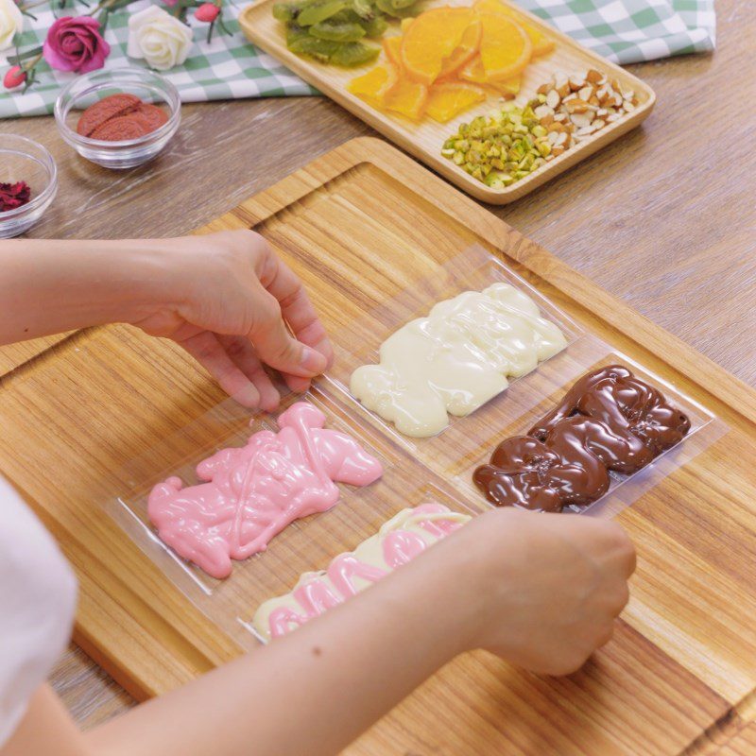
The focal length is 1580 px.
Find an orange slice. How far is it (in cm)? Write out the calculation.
Location: (434, 41)
Opposite edges: (406, 73), (463, 8)
Span in pixels = √((463 - 406)² + (73 - 8)²) = 86 px
Real span ≈ 5.8 cm
Depth = focal length × real span / span in pixels = 1580 × 5.8 / 86 = 106.6 cm
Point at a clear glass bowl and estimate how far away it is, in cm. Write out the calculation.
Location: (117, 86)
Opposite edges: (55, 117), (180, 111)
Span in pixels = √((180 - 55)² + (117 - 111)²) = 125 px
Real span ≈ 8.4 cm
Depth = focal length × real span / span in pixels = 1580 × 8.4 / 125 = 106.2 cm
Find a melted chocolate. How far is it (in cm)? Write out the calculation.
Location: (582, 444)
Opposite edges: (486, 495), (665, 399)
Span in pixels = √((665 - 486)² + (495 - 399)²) = 203 px
Real span ≈ 11.0 cm
Depth = focal length × real span / span in pixels = 1580 × 11.0 / 203 = 85.6 cm
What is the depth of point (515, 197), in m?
0.993
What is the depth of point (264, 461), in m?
0.858
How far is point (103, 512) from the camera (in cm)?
84.9
